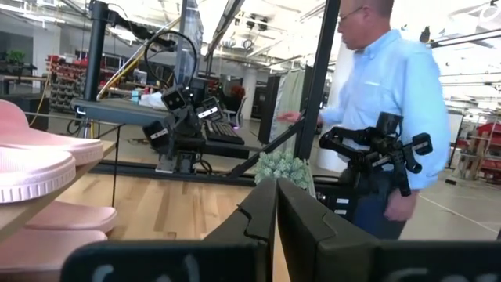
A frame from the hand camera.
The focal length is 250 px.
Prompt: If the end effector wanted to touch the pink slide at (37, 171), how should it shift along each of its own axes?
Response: left 20.6 centimetres, down 4.5 centimetres and forward 10.8 centimetres

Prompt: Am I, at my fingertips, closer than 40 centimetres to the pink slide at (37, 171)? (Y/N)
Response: Y

